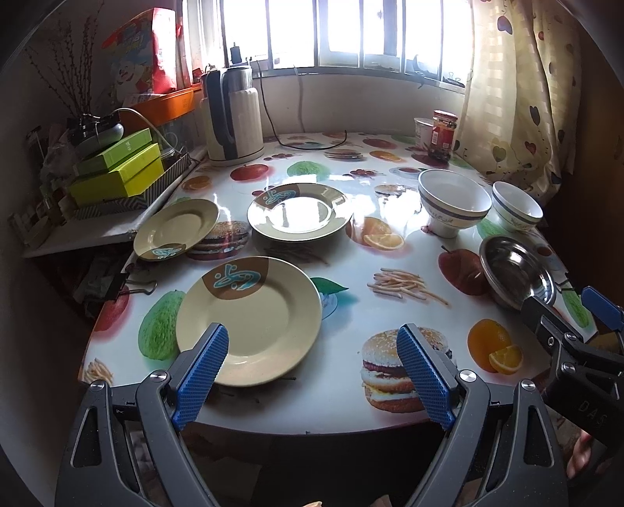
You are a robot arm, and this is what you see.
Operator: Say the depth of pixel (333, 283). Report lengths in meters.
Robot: 0.259 meters
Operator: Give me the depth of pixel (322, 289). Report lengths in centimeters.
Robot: 25.5 centimeters
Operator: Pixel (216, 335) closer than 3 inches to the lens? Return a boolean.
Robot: False
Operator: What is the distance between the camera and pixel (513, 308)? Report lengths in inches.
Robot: 7.4 inches
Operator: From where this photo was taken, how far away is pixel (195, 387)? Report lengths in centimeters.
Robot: 7.3 centimeters
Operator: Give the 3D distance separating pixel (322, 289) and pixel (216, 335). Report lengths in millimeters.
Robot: 164 millimeters
